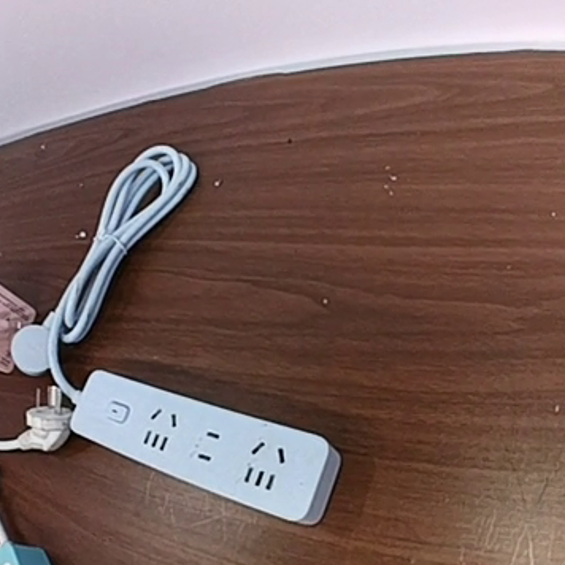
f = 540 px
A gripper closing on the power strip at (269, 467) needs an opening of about 4.3 centimeters.
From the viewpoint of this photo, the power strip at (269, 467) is 26.0 centimeters away.
